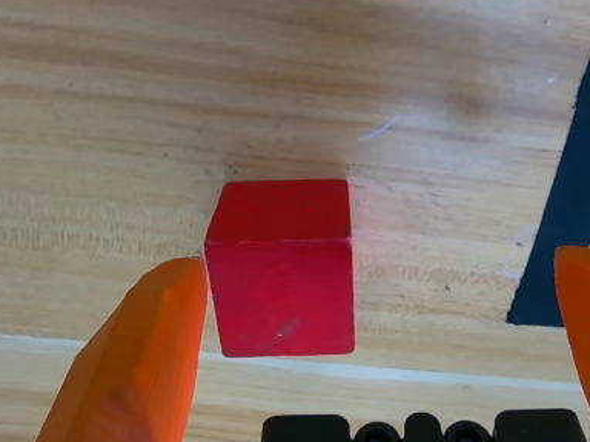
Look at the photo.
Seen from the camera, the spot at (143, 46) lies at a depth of 180 mm.
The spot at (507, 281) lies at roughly 211 mm from the camera.
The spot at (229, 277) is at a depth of 167 mm.
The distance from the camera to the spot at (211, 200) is 202 mm.
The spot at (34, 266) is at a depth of 218 mm.
